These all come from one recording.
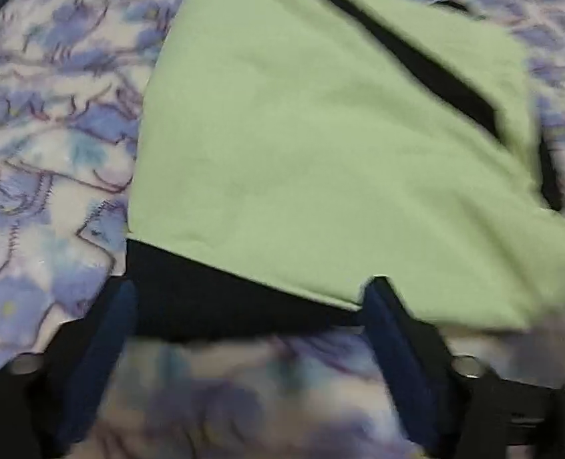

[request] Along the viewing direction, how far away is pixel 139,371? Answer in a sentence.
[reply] The photo places pixel 139,371 at a depth of 0.182m.
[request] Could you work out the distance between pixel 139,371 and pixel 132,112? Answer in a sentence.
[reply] Pixel 139,371 and pixel 132,112 are 0.185m apart.
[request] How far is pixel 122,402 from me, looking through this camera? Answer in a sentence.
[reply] From where the picture was taken, pixel 122,402 is about 0.173m away.
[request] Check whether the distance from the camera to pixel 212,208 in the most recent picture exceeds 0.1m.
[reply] Yes
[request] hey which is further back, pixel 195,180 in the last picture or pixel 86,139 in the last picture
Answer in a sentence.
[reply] Comparing pixel 86,139 in the last picture and pixel 195,180 in the last picture, the more distant object is pixel 86,139 in the last picture.
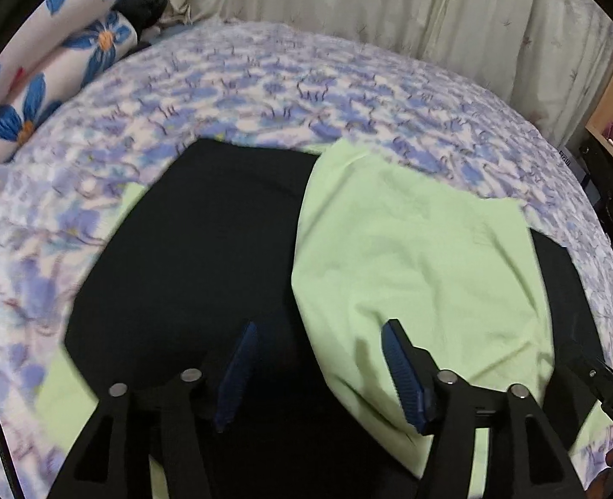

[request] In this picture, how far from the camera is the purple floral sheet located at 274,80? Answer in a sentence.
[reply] Along the camera's viewing axis, the purple floral sheet located at 274,80 is 0.393m out.
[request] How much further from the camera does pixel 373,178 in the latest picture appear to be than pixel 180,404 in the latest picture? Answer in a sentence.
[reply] The front-to-back separation from pixel 180,404 in the latest picture back to pixel 373,178 in the latest picture is 0.139m.
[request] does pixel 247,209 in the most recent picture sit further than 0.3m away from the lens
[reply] No
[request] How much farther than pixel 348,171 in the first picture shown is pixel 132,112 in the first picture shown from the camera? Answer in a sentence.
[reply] Seen from the camera, pixel 132,112 in the first picture shown lies further off than pixel 348,171 in the first picture shown by about 0.056m.
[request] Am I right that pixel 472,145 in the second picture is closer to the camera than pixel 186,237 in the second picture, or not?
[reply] No
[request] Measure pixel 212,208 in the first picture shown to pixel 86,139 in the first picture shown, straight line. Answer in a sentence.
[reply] The distance separating pixel 212,208 in the first picture shown and pixel 86,139 in the first picture shown is roughly 0.127m.
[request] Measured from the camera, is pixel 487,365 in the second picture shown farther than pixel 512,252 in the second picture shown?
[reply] No
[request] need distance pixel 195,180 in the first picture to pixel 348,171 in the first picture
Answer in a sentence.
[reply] The distance from pixel 195,180 in the first picture to pixel 348,171 in the first picture is 0.081m.
